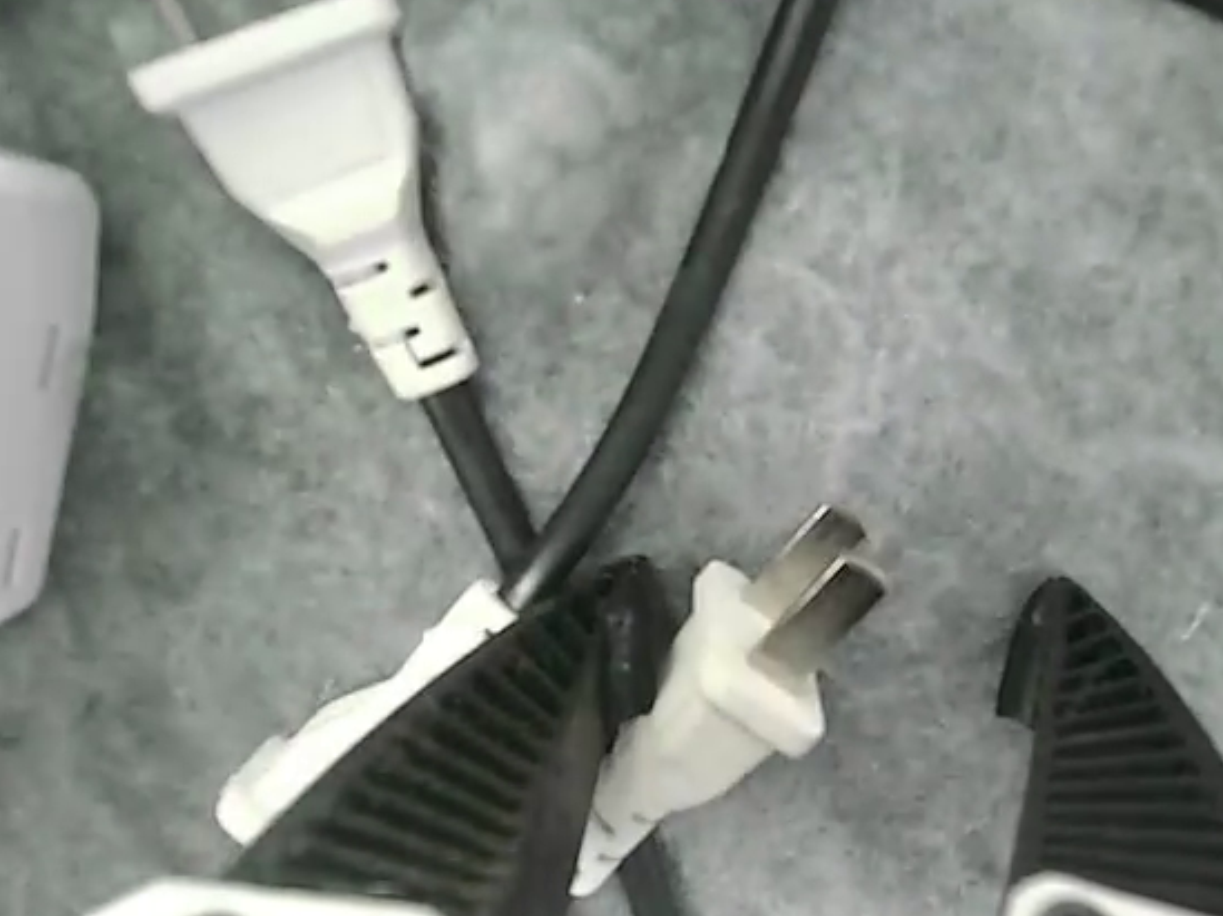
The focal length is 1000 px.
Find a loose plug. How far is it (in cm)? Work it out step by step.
Location: (745, 696)
Opposite edges: (661, 681), (808, 753)
Span in pixels = √((808 − 661)² + (753 − 681)²) = 164 px
True span ≈ 1.8 cm
Depth = focal length × true span ÷ span in pixels = 1000 × 1.8 ÷ 164 = 11.0 cm
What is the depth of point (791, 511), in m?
0.12
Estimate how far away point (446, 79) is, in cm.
10.3
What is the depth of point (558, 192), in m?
0.11
